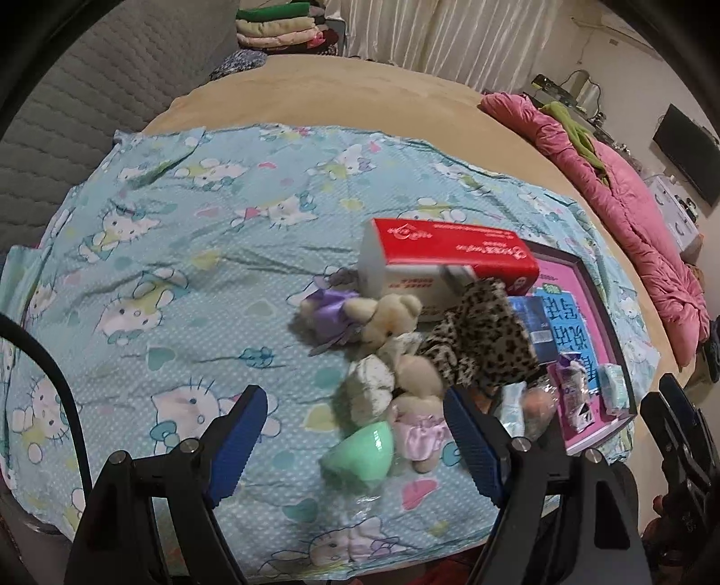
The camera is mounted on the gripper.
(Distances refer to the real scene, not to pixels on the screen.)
| Euclidean distance the point at (x=419, y=464) to the point at (x=367, y=370) | 3.6in |
| camera-to-point at (x=210, y=339) distance | 8.8in |
| sensor-to-point at (x=393, y=536) distance | 6.9in |
| the point at (x=345, y=326) distance from lens | 8.9in |
| camera-nearest of the point at (x=468, y=245) and the point at (x=367, y=370) | The point at (x=367, y=370) |
| range the point at (x=393, y=536) to the point at (x=210, y=339) | 9.3in |
| the point at (x=419, y=464) distance to camera | 7.8in |
